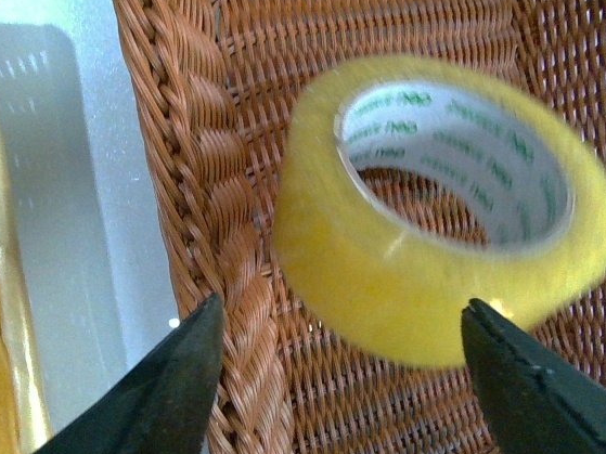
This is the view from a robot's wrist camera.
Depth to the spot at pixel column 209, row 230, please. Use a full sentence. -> The distance between the lens and the spot at pixel column 209, row 230 is 0.148 meters.
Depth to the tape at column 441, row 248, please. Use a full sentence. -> The distance between the lens and the tape at column 441, row 248 is 0.120 meters.
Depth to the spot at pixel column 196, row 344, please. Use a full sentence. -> The distance between the lens and the spot at pixel column 196, row 344 is 0.083 meters.
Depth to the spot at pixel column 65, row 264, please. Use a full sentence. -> The distance between the lens and the spot at pixel column 65, row 264 is 0.190 meters.
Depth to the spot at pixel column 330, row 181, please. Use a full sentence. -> The distance between the lens and the spot at pixel column 330, row 181 is 0.127 meters.
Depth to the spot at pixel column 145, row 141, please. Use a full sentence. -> The distance between the lens and the spot at pixel column 145, row 141 is 0.135 meters.
